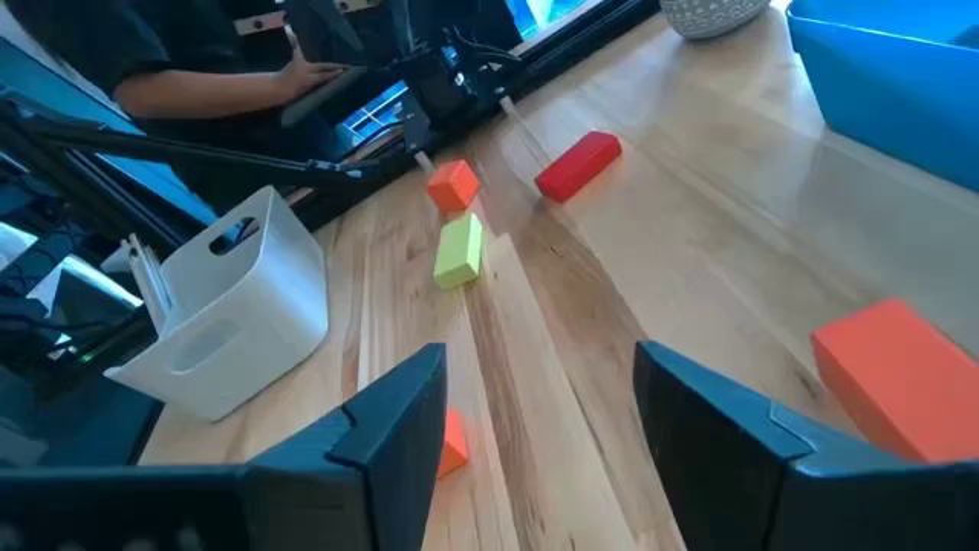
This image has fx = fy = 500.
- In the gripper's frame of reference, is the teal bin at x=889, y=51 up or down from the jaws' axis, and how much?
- Move 7.1 centimetres up.
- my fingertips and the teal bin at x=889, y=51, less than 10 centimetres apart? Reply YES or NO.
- NO
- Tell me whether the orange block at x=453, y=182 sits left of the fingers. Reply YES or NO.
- YES
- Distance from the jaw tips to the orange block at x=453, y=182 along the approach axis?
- Estimated 30.7 centimetres.
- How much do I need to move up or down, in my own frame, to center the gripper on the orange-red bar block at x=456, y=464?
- It's 11.0 centimetres down.
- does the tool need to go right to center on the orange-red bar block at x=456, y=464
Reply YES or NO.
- NO
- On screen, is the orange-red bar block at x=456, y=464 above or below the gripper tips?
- The orange-red bar block at x=456, y=464 appears below the gripper tips in the photo.
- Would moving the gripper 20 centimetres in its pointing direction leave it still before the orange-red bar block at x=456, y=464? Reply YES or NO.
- NO
